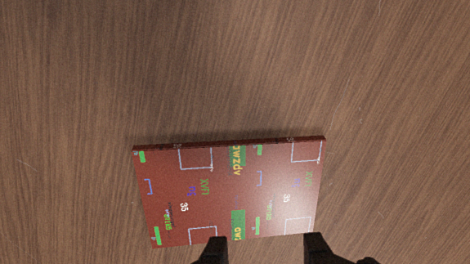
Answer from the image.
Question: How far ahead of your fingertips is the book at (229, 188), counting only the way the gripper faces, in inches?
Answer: Still 5.4 in.

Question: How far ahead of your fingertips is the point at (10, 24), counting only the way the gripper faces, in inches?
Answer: Still 3.0 in.

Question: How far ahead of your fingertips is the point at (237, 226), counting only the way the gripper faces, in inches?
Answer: Still 6.1 in.

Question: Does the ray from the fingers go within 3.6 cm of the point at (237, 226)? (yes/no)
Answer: no

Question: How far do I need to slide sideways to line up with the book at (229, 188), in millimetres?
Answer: Around 32 mm to the left.

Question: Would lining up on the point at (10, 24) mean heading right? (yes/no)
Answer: no

